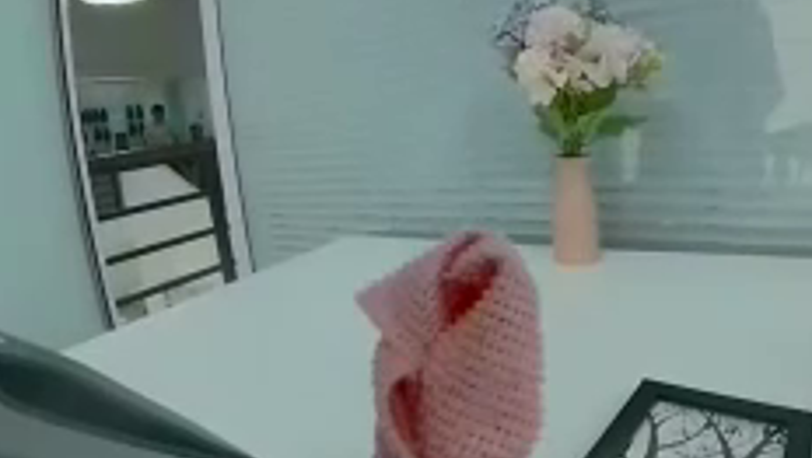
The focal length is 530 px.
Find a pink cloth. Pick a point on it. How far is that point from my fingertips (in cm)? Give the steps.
Where the fingertips would meet: at (409, 453), depth ≈ 10.7 cm
Pink cloth: at (456, 358), depth ≈ 10.6 cm
Forward = object depth - fingertip depth = 10.6 - 10.7 = -0.1 cm
Right of the fingertips ≈ 1.0 cm
Down from the fingertips ≈ -2.2 cm
Straight-line distance = √(forward² + right² + down²) = √((-0.1)² + 1.0² + (-2.2)²) = 2.4 cm
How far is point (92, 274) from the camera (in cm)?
159.5
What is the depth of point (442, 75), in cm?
76.4
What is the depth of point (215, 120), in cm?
104.4
